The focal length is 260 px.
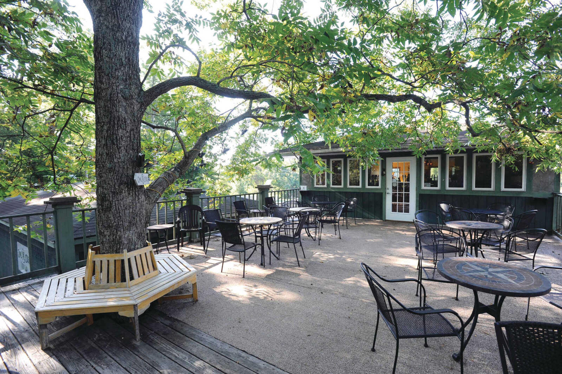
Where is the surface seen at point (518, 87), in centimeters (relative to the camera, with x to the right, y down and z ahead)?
(239, -101, 263)

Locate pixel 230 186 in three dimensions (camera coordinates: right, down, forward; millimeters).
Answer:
(-2233, -10, 11508)

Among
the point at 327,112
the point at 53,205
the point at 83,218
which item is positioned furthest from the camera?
the point at 83,218

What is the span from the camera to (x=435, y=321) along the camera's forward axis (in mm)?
1913

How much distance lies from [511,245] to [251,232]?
533cm

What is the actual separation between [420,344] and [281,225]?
3335 mm

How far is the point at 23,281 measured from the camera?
3.52 metres

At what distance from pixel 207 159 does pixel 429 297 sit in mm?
10382

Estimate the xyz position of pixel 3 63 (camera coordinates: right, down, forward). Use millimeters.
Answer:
(-3196, -1423, 3000)

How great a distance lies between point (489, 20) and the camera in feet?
7.71

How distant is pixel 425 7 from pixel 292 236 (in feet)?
16.9

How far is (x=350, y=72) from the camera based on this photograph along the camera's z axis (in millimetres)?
2602

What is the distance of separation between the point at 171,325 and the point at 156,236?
3251 mm

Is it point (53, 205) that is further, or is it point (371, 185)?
point (371, 185)

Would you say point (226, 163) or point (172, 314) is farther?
point (226, 163)

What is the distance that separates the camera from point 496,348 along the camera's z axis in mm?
2143

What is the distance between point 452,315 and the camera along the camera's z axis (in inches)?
107

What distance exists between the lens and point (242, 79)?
4379mm

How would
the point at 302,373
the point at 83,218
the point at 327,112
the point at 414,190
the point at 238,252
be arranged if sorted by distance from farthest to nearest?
the point at 414,190 → the point at 238,252 → the point at 83,218 → the point at 327,112 → the point at 302,373

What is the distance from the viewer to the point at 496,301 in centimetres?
205

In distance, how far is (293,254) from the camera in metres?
5.04

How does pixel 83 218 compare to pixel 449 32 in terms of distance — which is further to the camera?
pixel 449 32

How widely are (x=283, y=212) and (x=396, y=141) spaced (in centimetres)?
360
